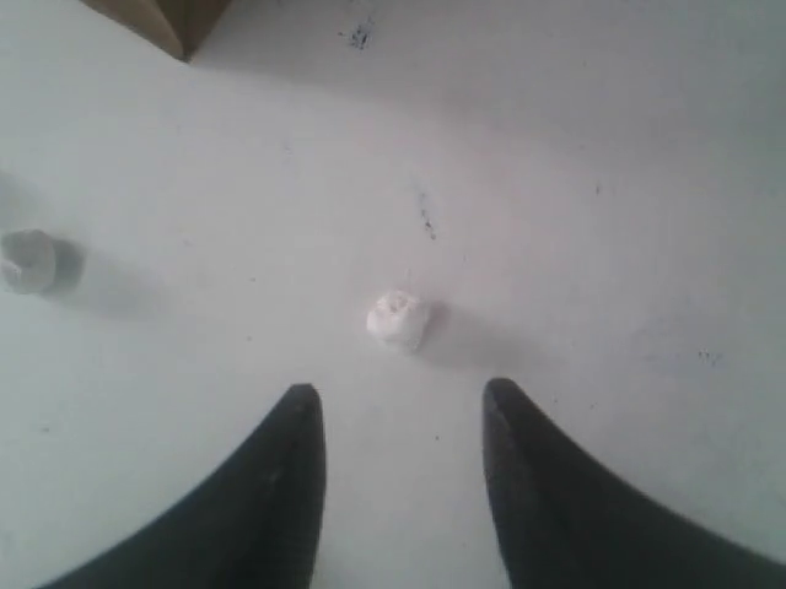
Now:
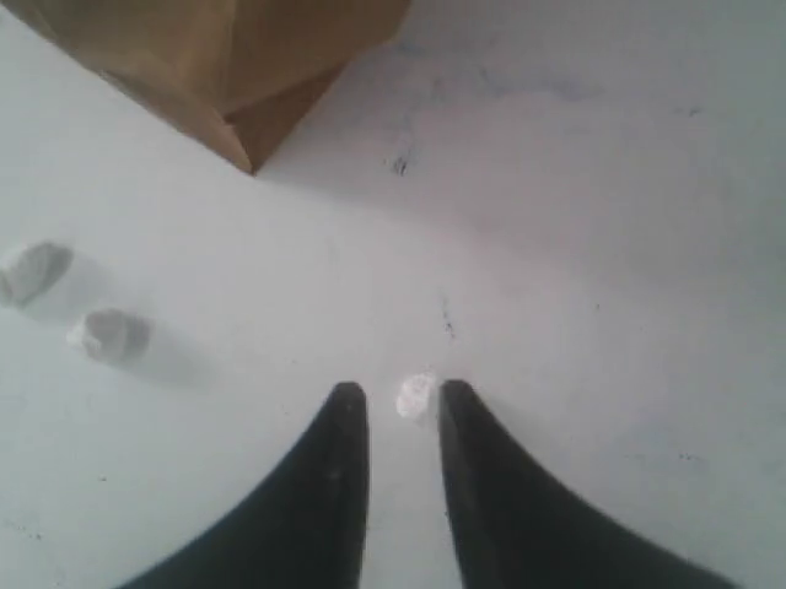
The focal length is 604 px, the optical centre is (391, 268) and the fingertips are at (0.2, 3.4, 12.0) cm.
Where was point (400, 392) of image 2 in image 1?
[374, 309]
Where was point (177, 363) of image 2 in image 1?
[116, 291]
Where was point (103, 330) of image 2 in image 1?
[24, 255]
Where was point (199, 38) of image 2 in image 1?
out of view
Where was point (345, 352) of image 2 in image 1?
[309, 268]
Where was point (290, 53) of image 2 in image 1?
out of view
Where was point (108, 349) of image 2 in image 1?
[31, 275]
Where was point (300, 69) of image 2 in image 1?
out of view
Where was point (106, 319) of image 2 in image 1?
[27, 242]
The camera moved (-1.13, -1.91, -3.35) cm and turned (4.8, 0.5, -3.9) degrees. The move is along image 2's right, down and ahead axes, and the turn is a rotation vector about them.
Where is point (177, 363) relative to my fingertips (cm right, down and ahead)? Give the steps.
In image 1: (116, 291)
Lens distortion: small
Corrected for the turn = (116, 291) rotated by (-4.8, -0.5, 3.9) degrees = (105, 323)
Disparity in x = 105 − 177 = -72 px
Pixels from centre = 105 − 391 = -286 px
Depth = (focal length × move right − pixels from centre × move ahead) ÷ disparity = (604 × (-1.13) − (-286) × (-3.35)) ÷ (-72) = (-682.52 − 958.1) ÷ (-72) = -1640.62 ÷ (-72) = 22.8 cm
Right of the camera = (x − centre x) × depth ÷ focal length = (177 − 391) × 22.8 ÷ 604 = -8.1 cm
Down from the camera = (y − centre y) × depth ÷ focal length = (363 − 268) × 22.8 ÷ 604 = 3.6 cm
From the fingertips = (right, down, depth) − fingertips = (-8.1, 3.6, 22.8) − (0.2, 3.4, 12.0) = (-8.3, 0.2, 10.8) cm
Between the fingers? no
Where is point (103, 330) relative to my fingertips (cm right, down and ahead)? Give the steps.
In image 1: (24, 255)
Lens distortion: small
Corrected for the turn = (24, 255) rotated by (-4.8, -0.5, 3.9) degrees = (17, 280)
Disparity in x = 17 − 103 = -86 px
Pixels from centre = 17 − 391 = -374 px
Depth = (focal length × move right − pixels from centre × move ahead) ÷ disparity = (604 × (-1.13) − (-374) × (-3.35)) ÷ (-86) = (-682.52 − 1252.9) ÷ (-86) = -1935.42 ÷ (-86) = 22.5 cm
Right of the camera = (x − centre x) × depth ÷ focal length = (103 − 391) × 22.5 ÷ 604 = -10.7 cm
Down from the camera = (y − centre y) × depth ÷ focal length = (330 − 268) × 22.5 ÷ 604 = 2.3 cm
From the fingertips = (right, down, depth) − fingertips = (-10.7, 2.3, 22.5) − (0.2, 3.4, 12.0) = (-10.9, -1.1, 10.5) cm
Between the fingers? no
